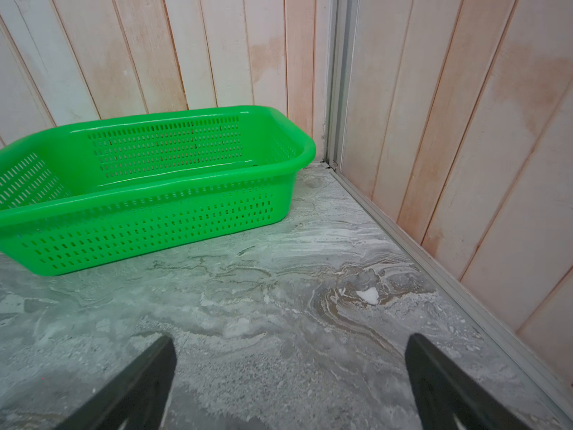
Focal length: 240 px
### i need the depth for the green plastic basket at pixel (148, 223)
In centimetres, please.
Roughly 25.1 centimetres.

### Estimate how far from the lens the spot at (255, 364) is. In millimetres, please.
Roughly 196 millimetres.

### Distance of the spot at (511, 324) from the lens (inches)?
Roughly 10.3 inches.

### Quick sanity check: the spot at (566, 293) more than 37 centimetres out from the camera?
No.

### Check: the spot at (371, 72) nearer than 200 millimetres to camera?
No.

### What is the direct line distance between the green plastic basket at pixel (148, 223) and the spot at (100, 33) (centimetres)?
Roughly 30.1 centimetres.

